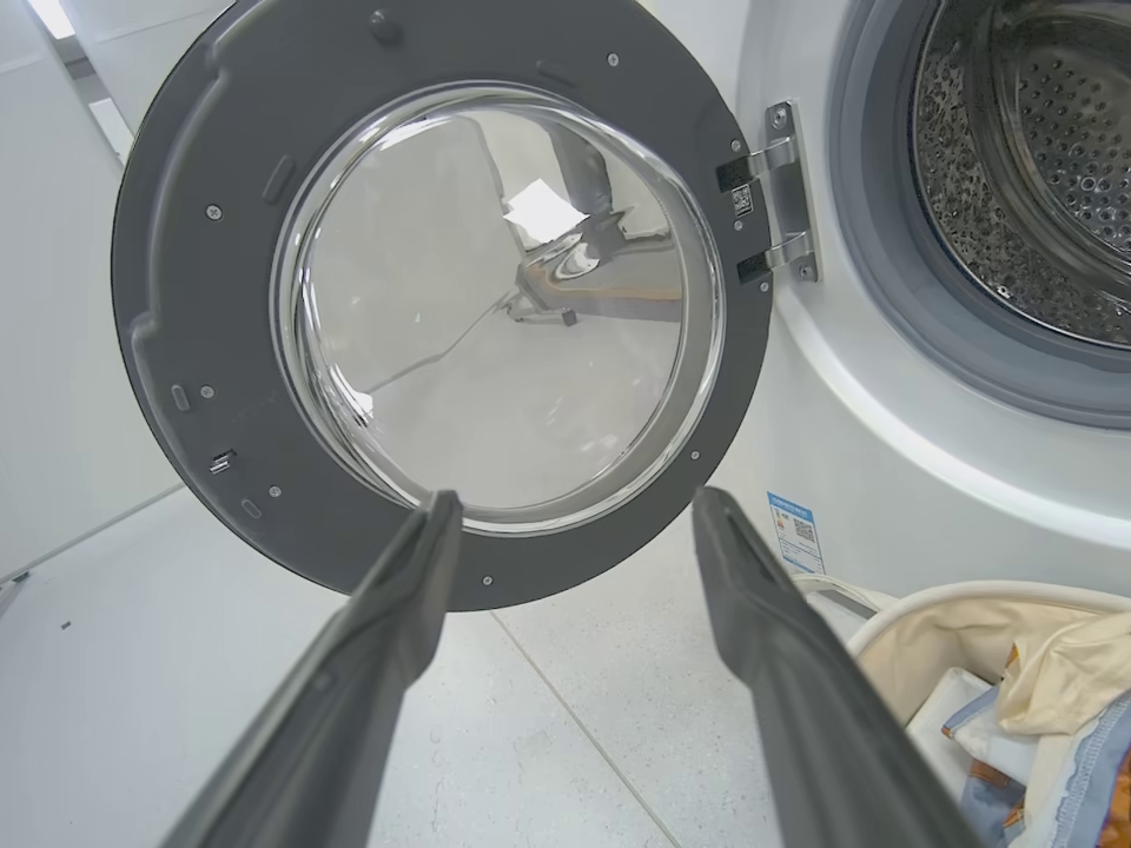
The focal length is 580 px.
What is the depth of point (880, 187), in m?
0.456
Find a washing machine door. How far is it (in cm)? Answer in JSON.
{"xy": [193, 317], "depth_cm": 36.4}
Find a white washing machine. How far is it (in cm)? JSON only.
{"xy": [888, 448], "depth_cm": 53.3}
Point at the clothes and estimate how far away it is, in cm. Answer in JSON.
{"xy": [1112, 731], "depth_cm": 32.0}
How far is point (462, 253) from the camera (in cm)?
40.9
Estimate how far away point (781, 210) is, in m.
0.508
